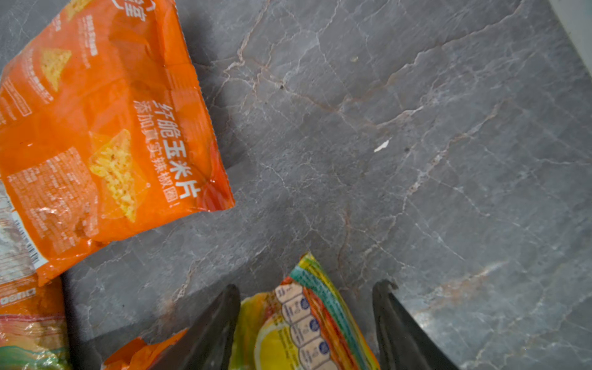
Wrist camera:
How far does the camera sit from the spot at pixel (105, 149)?
Its depth is about 0.103m.
The tiny white scrap at (381, 145) is how far from the camera?
The tiny white scrap at (381, 145) sits about 0.110m away.
I want to know how far the spot at pixel (266, 158) is from the camera.
Depth: 0.120m.
Is the distance from the camera to the spot at pixel (181, 309) smaller than the distance from the camera to the spot at pixel (437, 267)? True or false?
False.
How far is the spot at pixel (548, 113) from where the picture was taken?
About 0.097m from the camera.
How far is the spot at pixel (282, 274) from me, looking through this camera?
It's about 0.117m away.
